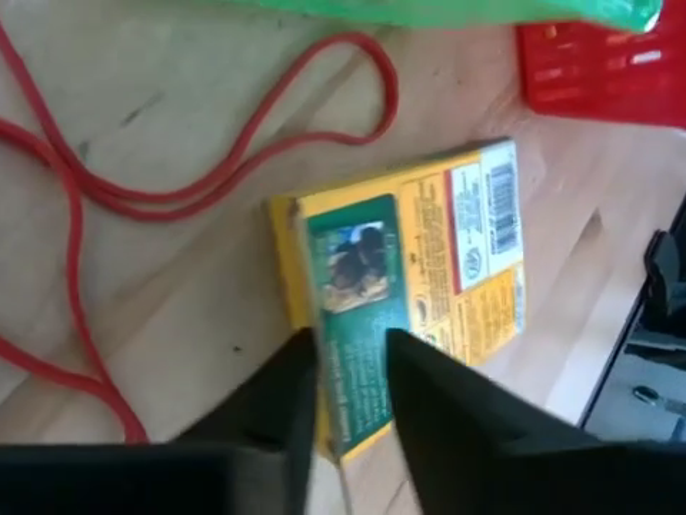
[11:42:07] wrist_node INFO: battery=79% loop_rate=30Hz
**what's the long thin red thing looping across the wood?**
It's a red cord or string.

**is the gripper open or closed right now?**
The gripper is open, with a gap between its two dark fingers.

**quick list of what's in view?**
A yellow box with a green panel, a red cord, part of a red plastic item, something shiny and green, and the dark gripper fingers on a wooden surface.

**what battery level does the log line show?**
79%

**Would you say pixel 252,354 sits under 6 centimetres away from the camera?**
No.

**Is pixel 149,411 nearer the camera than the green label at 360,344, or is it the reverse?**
pixel 149,411

